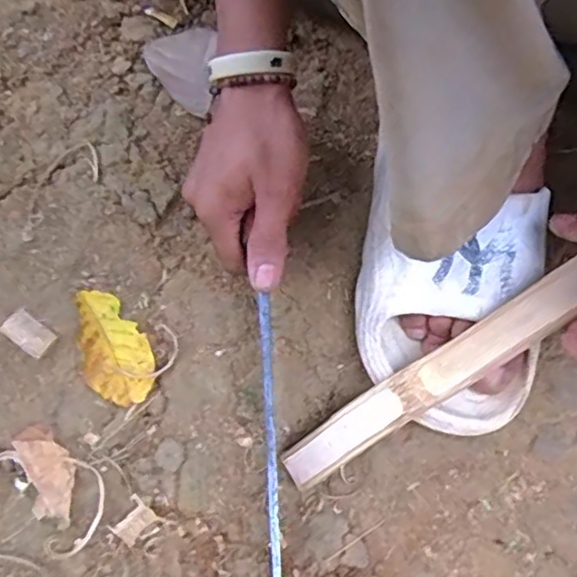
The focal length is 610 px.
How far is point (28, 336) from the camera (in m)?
0.412
